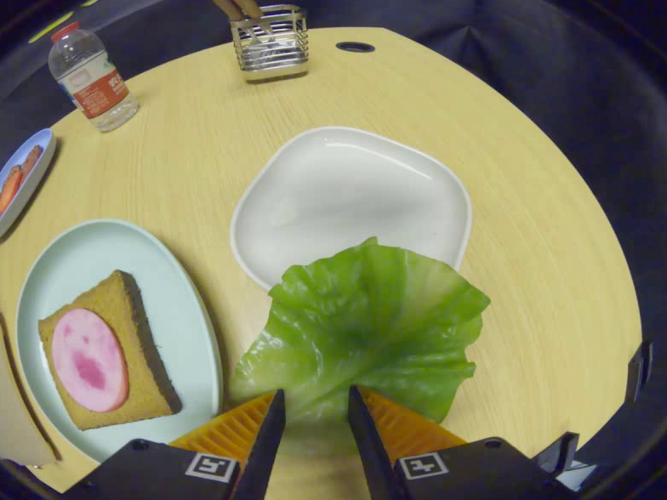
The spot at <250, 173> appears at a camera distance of 19.0 cm.
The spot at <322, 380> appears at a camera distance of 13.0 cm.
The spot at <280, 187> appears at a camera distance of 18.3 cm.
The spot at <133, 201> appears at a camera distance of 17.9 cm.
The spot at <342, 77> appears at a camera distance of 25.3 cm.
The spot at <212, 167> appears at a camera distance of 19.3 cm.
